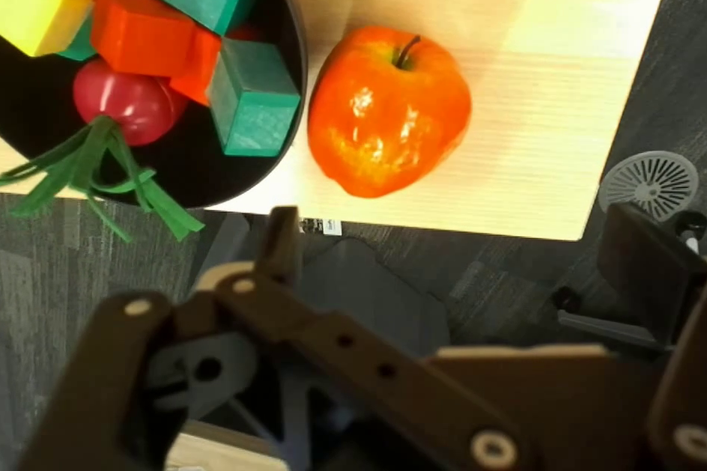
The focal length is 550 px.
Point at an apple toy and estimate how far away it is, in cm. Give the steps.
Location: (386, 119)
Edge pixels: (359, 197), (416, 35)
Apparent span = sqrt((416 - 359)**2 + (197 - 35)**2) = 172 px
Physical span ~ 9.3 cm
Depth = focal length * physical span / apparent span = 550 * 9.3 / 172 = 29.7 cm
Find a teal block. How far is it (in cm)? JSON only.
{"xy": [253, 103], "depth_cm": 26.2}
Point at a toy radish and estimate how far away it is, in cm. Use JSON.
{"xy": [125, 100], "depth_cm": 29.2}
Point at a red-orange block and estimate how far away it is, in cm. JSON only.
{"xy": [139, 33], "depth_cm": 26.9}
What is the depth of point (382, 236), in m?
1.547
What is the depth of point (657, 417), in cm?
7.1
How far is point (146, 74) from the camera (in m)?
0.284
